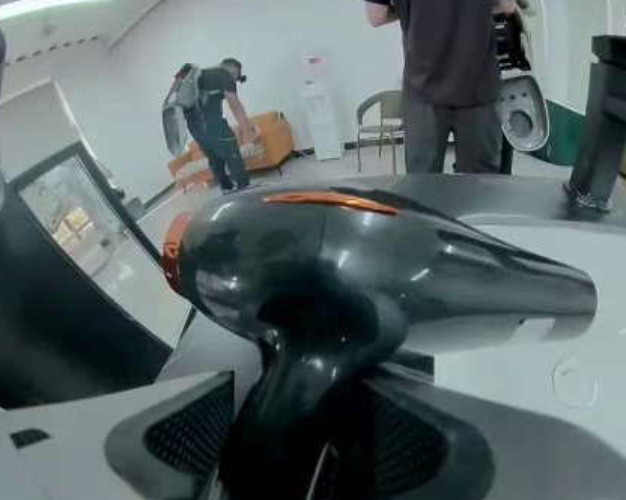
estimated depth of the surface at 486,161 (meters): 0.78
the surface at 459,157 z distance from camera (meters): 0.84
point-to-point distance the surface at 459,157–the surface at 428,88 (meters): 0.32
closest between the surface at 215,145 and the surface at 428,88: surface at 428,88
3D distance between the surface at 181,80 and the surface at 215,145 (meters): 0.69
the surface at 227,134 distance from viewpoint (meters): 1.99
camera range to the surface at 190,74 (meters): 1.56
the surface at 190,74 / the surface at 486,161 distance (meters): 2.27
